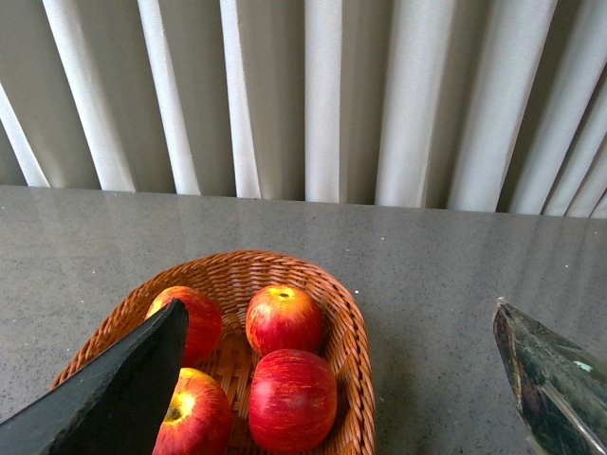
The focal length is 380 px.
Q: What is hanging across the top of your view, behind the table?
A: A pleated curtain
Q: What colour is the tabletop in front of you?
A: Grey
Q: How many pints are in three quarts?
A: Six pints
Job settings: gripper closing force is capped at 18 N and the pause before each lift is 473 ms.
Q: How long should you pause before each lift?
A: You should pause for 473 ms before each lift.
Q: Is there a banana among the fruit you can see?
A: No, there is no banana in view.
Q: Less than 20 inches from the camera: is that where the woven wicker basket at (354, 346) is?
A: Yes
